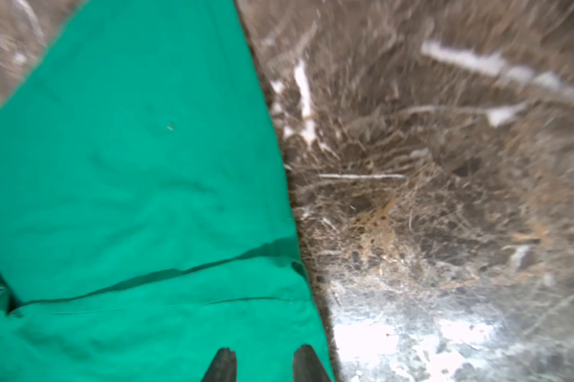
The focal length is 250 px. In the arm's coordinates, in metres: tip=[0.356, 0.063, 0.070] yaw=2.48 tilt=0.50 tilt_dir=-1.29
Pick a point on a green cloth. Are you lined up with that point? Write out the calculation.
Green cloth: pixel (110, 226)
Spot straight below the gripper: (306, 292)
Offset right in the image ~ -0.168 m
Offset up in the image ~ 0.022 m
Image right, in the arm's axes = (cos(yaw), sin(yaw)) = (cos(2.48), sin(2.48)) = (-0.789, 0.614)
Image up, in the arm's axes = (-sin(yaw), cos(yaw)) = (-0.614, -0.789)
Move = offset right * image right + offset up * image up = -0.168 * (-0.789, 0.614) + 0.022 * (-0.614, -0.789) = (0.119, -0.121) m
New position = tip + move = (0.356, 0.063) + (0.119, -0.121) = (0.475, -0.058) m
Length of the move = sqrt(0.119**2 + (-0.121)**2) = 0.170 m
Lined up (within 0.02 m)? 0.170 >= 0.02, so no
